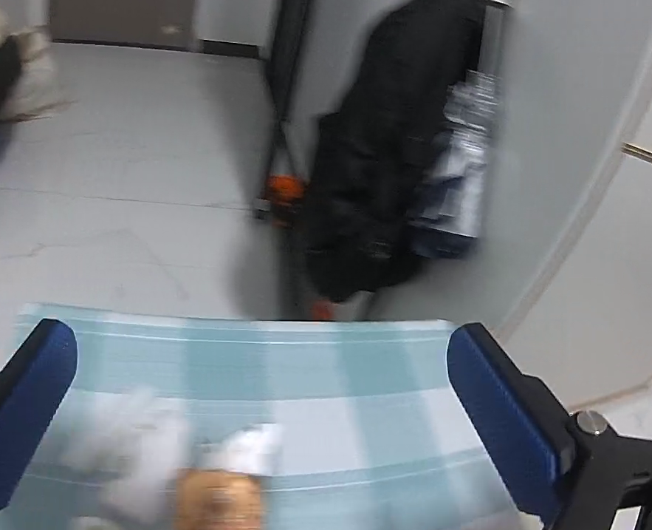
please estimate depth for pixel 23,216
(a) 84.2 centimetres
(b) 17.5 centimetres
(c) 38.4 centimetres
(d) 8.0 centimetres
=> a
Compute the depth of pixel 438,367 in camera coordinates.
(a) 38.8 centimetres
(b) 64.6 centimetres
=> a
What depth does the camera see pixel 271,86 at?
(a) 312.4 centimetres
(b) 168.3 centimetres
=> b
